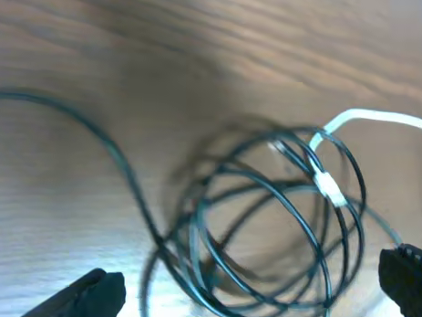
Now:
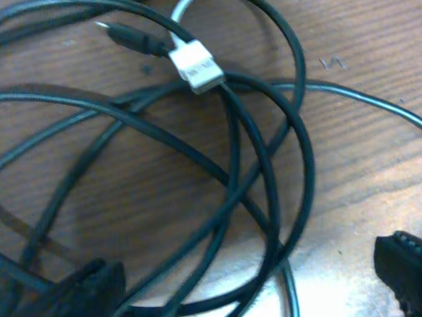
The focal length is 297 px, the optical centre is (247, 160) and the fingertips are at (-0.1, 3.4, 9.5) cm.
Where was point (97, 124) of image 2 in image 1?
[259, 193]
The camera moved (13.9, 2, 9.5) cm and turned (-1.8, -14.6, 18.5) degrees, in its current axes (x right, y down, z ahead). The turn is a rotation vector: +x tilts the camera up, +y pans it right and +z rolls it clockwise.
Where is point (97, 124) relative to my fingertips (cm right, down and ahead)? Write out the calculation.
In image 1: (259, 193)
Lens distortion: small
Corrected for the turn = (259, 193) rotated by (1.8, 14.6, -18.5) degrees = (345, 167)
Disparity in x = 345 - 97 = 248 px
Pixels from centre = 345 - 247 = 98 px
Depth = (focal length × move right - pixels from centre × move ahead) / disparity = (297 × 13.9 - 98 × 9.5) / 248 = (4128.3 - 931) / 248 = 3197.3 / 248 = 12.9 cm
Right of the camera = (x - centre x) × depth / focal length = (97 - 247) × 12.9 / 297 = -6.5 cm
Down from the camera = (y - centre y) × depth / focal length = (124 - 160) × 12.9 / 297 = -1.6 cm
From the fingertips = (right, down, depth) - fingertips = (-6.5, -1.6, 12.9) - (-0.1, 3.4, 9.5) = (-6.4, -5.0, 3.4) cm
Between the fingers? no
